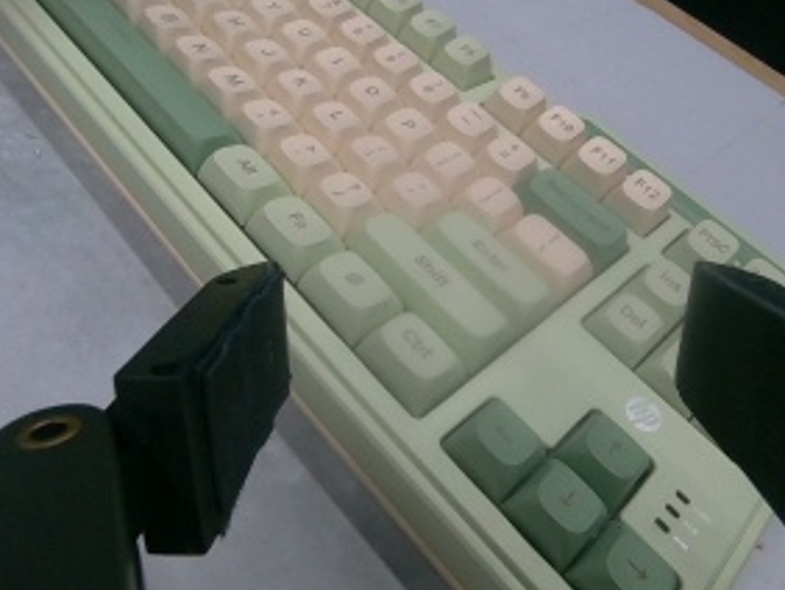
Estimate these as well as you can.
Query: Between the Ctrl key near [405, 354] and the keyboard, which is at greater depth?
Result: keyboard
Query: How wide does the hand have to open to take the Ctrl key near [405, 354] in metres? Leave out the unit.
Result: 0.022
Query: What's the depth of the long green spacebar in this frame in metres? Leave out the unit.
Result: 0.177
